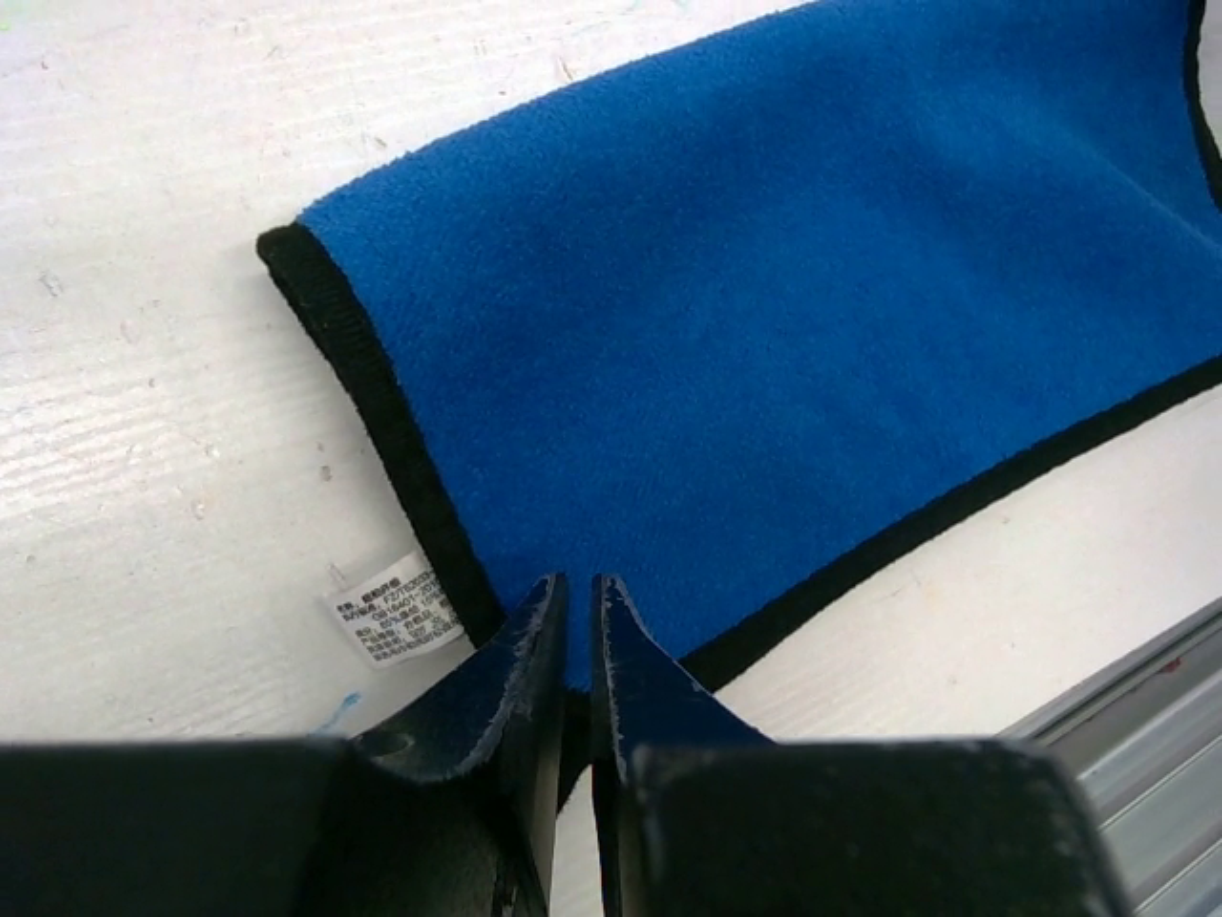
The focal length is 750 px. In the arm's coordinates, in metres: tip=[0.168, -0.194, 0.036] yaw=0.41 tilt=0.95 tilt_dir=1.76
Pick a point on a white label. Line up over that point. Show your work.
White label: at (396, 616)
Where the gripper would land: (582, 587)
Gap right in the picture ~ -0.035 m
Gap up in the picture ~ -0.008 m
Picture right, in the arm's axes = (cos(yaw), sin(yaw)) = (cos(0.41), sin(0.41)) = (0.917, 0.399)
Picture up, in the arm's axes = (-sin(yaw), cos(yaw)) = (-0.399, 0.917)
Move = gap right * picture right + gap up * picture up = -0.035 * (0.917, 0.399) + (-0.008) * (-0.399, 0.917) = (-0.029, -0.021) m
Goal = tip + move = (0.168, -0.194) + (-0.029, -0.021) = (0.139, -0.215) m
Length of the move = sqrt((-0.029)**2 + (-0.021)**2) = 0.036 m
Lined up to begin with (within 0.02 m)? 0.036 >= 0.02, so no
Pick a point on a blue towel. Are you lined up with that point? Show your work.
Blue towel: at (728, 316)
Where the gripper would land: (582, 587)
Gap right in the picture ~ 0.043 m
Gap up in the picture ~ 0.064 m
Picture right, in the arm's axes = (cos(yaw), sin(yaw)) = (cos(0.41), sin(0.41)) = (0.917, 0.399)
Picture up, in the arm's axes = (-sin(yaw), cos(yaw)) = (-0.399, 0.917)
Move = gap right * picture right + gap up * picture up = 0.043 * (0.917, 0.399) + 0.064 * (-0.399, 0.917) = (0.014, 0.076) m
Goal = tip + move = (0.168, -0.194) + (0.014, 0.076) = (0.182, -0.118) m
Length of the move = sqrt(0.014**2 + 0.076**2) = 0.077 m
Lined up (within 0.02 m)? 0.077 >= 0.02, so no
